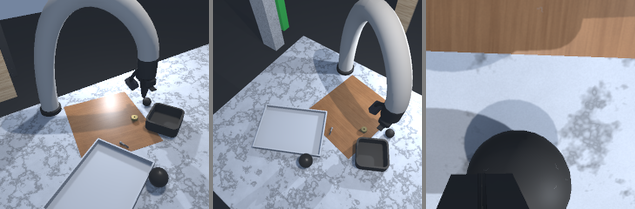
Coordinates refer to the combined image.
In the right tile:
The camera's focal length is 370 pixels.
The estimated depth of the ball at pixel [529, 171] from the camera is 12.3 cm.
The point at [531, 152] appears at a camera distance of 12.7 cm.
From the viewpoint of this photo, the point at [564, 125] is 15.6 cm away.
